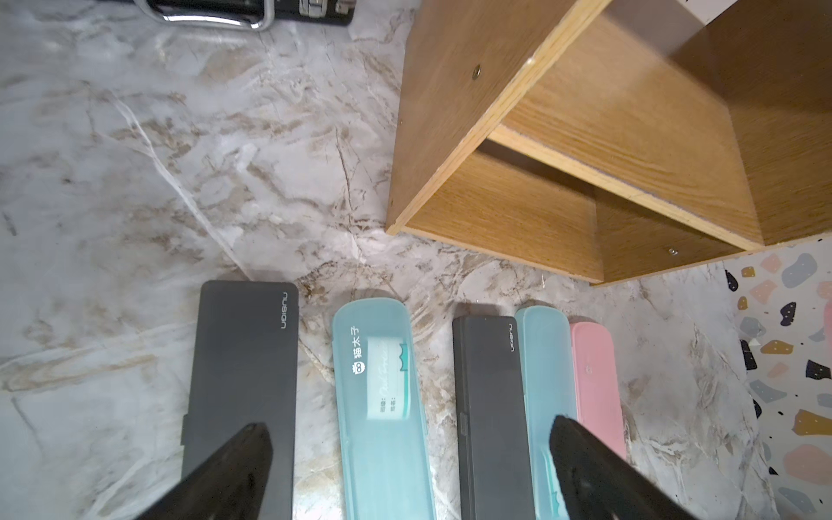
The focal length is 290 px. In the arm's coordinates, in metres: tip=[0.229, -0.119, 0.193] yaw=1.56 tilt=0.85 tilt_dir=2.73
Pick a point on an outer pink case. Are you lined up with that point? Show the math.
Outer pink case: pixel (593, 351)
Where the gripper would land if lowered straight down: (326, 391)
Gap right in the image ≈ 0.321 m
Gap up in the image ≈ 0.035 m
Image right, in the arm's axes = (cos(yaw), sin(yaw)) = (cos(1.56), sin(1.56)) = (0.011, 1.000)
Image up, in the arm's axes = (-sin(yaw), cos(yaw)) = (-1.000, 0.011)
Move = gap right × image right + gap up × image up = 0.321 × (0.011, 1.000) + 0.035 × (-1.000, 0.011) = (-0.031, 0.321) m
Goal = tip + move = (0.229, -0.119) + (-0.031, 0.321) = (0.198, 0.202) m
Length of the move = √((-0.031)² + 0.321²) = 0.322 m
Lined up (within 0.02 m)? 0.322 ≥ 0.02, so no
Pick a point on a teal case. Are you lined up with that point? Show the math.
Teal case: pixel (388, 490)
Where the gripper would land if lowered straight down: (326, 391)
Gap right in the image ≈ 0.053 m
Gap up in the image ≈ -0.072 m
Image right, in the arm's axes = (cos(yaw), sin(yaw)) = (cos(1.56), sin(1.56)) = (0.011, 1.000)
Image up, in the arm's axes = (-sin(yaw), cos(yaw)) = (-1.000, 0.011)
Move = gap right × image right + gap up × image up = 0.053 × (0.011, 1.000) + (-0.072) × (-1.000, 0.011) = (0.073, 0.052) m
Goal = tip + move = (0.229, -0.119) + (0.073, 0.052) = (0.302, -0.067) m
Length of the move = √(0.073² + 0.052²) = 0.090 m
Lined up (within 0.02 m)? 0.090 ≥ 0.02, so no
